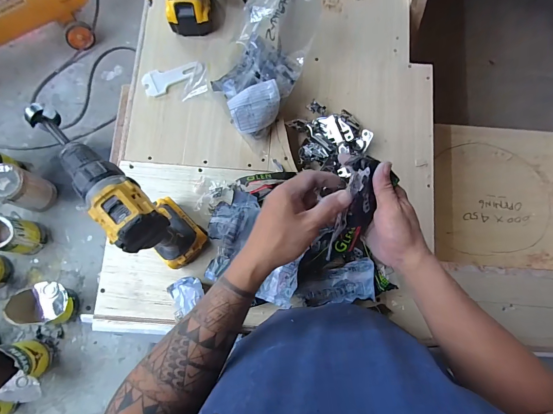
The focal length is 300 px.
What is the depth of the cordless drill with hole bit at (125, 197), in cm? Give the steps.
Edge pixels: (23, 114), (202, 249)
Real size across the view ~ 31.5 cm
Size in pixels = sqrt((202 - 23)**2 + (249 - 114)**2) = 224 px
Distance = focal length * real size / size in pixels = 300 * 31.5 / 224 = 42.2 cm
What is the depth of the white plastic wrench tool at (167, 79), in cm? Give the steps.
Edge pixels: (144, 88), (202, 65)
Real size across the view ~ 12.6 cm
Size in pixels = sqrt((202 - 144)**2 + (88 - 65)**2) = 62 px
Distance = focal length * real size / size in pixels = 300 * 12.6 / 62 = 61.0 cm
